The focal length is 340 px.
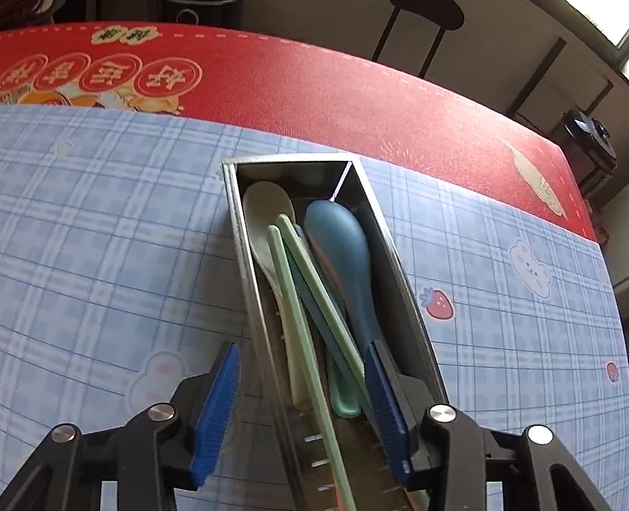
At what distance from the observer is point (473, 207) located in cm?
31.0

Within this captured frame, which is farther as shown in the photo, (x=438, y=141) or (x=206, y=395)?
(x=438, y=141)

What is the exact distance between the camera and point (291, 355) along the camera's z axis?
0.602 ft

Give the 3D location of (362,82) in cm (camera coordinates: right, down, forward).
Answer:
(6.0, -20.9, 37.3)

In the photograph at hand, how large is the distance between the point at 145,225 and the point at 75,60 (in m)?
0.28

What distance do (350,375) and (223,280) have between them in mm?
98

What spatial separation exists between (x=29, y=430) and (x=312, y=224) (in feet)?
0.74

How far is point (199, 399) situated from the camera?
79 millimetres

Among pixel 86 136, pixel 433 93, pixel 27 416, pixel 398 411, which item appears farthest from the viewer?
pixel 433 93

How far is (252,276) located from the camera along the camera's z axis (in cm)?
17.4

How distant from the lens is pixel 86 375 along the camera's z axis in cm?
15.8

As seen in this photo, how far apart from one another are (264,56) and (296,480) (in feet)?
1.34

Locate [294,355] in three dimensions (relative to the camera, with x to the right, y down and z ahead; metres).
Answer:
(-0.011, 0.055, 0.183)

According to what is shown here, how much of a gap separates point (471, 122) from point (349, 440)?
0.41 meters

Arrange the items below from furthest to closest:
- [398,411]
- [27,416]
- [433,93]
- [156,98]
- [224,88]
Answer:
[433,93], [224,88], [156,98], [27,416], [398,411]

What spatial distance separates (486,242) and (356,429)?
8.15 inches

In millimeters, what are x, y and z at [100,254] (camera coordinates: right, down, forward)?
(-141, -1, 195)

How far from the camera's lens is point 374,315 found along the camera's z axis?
0.21m

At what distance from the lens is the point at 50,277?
177mm

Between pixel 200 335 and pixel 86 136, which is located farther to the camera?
pixel 86 136

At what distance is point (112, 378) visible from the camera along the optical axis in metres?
0.16

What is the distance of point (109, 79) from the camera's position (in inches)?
11.03

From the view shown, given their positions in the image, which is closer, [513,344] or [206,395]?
[206,395]
